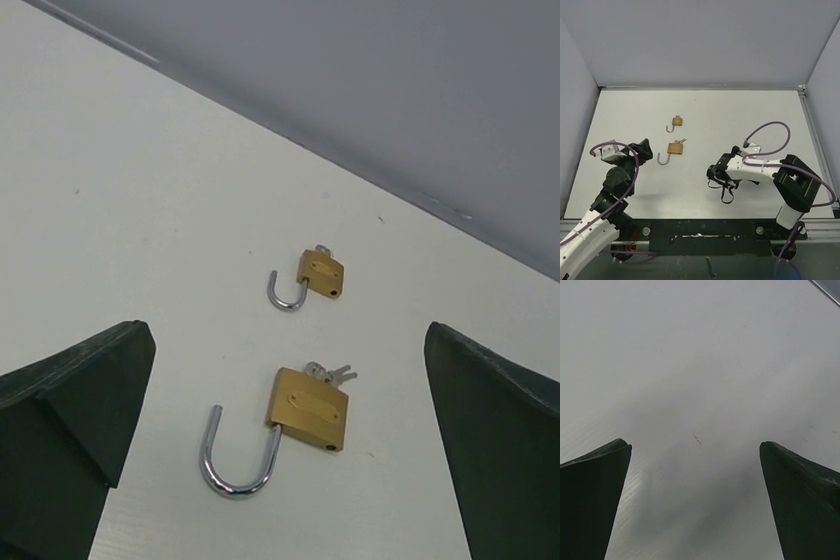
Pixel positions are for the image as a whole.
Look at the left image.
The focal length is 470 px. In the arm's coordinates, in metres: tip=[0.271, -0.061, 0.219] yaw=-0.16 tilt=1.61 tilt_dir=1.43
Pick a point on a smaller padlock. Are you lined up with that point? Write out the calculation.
Smaller padlock: at (323, 270)
Where the gripper would land if it went straight down: (131, 500)
Error right in the image ~ 0.133 m
Error up in the image ~ 0.241 m
Image right, in the arm's axes = (cos(yaw), sin(yaw)) = (cos(-0.16), sin(-0.16)) = (0.987, -0.159)
Image up, in the arm's axes = (-sin(yaw), cos(yaw)) = (0.159, 0.987)
Move = error right * image right + error up * image up = 0.133 * (0.987, -0.159) + 0.241 * (0.159, 0.987) = (0.170, 0.217) m
Target = tip + move = (0.271, -0.061) + (0.170, 0.217) = (0.441, 0.156) m
Length of the move = sqrt(0.170**2 + 0.217**2) = 0.276 m
Lined up (within 0.02 m)? 0.276 >= 0.02, so no
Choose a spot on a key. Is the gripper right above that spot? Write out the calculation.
Key: at (333, 375)
Where the gripper would land if it went straight down: (131, 500)
Error right in the image ~ 0.152 m
Error up in the image ~ 0.131 m
Image right, in the arm's axes = (cos(yaw), sin(yaw)) = (cos(-0.16), sin(-0.16)) = (0.987, -0.159)
Image up, in the arm's axes = (-sin(yaw), cos(yaw)) = (0.159, 0.987)
Move = error right * image right + error up * image up = 0.152 * (0.987, -0.159) + 0.131 * (0.159, 0.987) = (0.171, 0.105) m
Target = tip + move = (0.271, -0.061) + (0.171, 0.105) = (0.442, 0.044) m
Length of the move = sqrt(0.171**2 + 0.105**2) = 0.201 m
Lined up (within 0.02 m)? 0.201 >= 0.02, so no
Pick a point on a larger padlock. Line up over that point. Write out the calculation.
Larger padlock: at (308, 409)
Where the gripper would land if it went straight down: (131, 500)
Error right in the image ~ 0.118 m
Error up in the image ~ 0.083 m
Image right, in the arm's axes = (cos(yaw), sin(yaw)) = (cos(-0.16), sin(-0.16)) = (0.987, -0.159)
Image up, in the arm's axes = (-sin(yaw), cos(yaw)) = (0.159, 0.987)
Move = error right * image right + error up * image up = 0.118 * (0.987, -0.159) + 0.083 * (0.159, 0.987) = (0.130, 0.063) m
Target = tip + move = (0.271, -0.061) + (0.130, 0.063) = (0.401, 0.002) m
Length of the move = sqrt(0.130**2 + 0.063**2) = 0.144 m
Lined up to begin with (within 0.02 m)? 0.144 >= 0.02, so no
